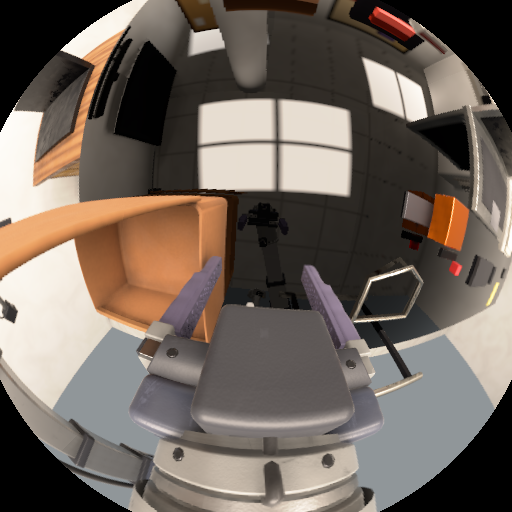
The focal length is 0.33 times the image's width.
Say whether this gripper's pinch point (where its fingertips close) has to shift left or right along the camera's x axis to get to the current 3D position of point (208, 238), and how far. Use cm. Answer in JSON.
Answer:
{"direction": "left", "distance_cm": 5.3}

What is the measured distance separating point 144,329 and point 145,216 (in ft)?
0.59

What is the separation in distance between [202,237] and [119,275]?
0.26 meters

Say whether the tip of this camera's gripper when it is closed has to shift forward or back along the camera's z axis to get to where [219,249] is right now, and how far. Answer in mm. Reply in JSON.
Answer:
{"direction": "forward", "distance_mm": 50}

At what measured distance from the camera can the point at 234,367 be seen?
0.096 feet

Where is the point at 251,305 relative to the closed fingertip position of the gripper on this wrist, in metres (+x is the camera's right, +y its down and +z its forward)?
(-0.008, 0.003, -0.116)

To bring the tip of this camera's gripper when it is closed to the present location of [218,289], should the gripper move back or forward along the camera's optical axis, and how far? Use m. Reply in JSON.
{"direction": "forward", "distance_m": 0.068}

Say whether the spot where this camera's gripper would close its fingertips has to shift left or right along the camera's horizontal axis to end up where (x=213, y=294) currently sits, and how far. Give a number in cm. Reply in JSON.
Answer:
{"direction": "left", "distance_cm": 6.0}

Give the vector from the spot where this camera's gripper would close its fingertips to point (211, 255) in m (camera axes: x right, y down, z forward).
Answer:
(-0.054, -0.013, 0.013)

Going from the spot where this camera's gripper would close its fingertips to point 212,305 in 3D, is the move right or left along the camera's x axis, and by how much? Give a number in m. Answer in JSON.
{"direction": "left", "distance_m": 0.061}

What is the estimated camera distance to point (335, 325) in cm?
8.6

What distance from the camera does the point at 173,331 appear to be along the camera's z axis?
0.234ft

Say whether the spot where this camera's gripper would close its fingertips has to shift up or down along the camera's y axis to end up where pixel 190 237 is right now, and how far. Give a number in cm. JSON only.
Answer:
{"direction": "up", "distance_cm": 4.1}

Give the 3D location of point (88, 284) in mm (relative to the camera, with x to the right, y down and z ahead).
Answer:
(-271, 46, 180)

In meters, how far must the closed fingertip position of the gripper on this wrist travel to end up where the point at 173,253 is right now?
0.17

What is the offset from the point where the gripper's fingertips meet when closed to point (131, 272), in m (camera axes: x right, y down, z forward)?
(-0.259, 0.021, 0.115)

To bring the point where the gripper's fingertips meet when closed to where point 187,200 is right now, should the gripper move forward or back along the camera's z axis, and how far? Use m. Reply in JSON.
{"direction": "back", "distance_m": 0.067}

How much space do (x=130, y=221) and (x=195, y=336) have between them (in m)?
0.23

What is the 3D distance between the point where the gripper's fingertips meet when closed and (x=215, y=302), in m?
0.10

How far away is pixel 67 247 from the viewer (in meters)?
0.90
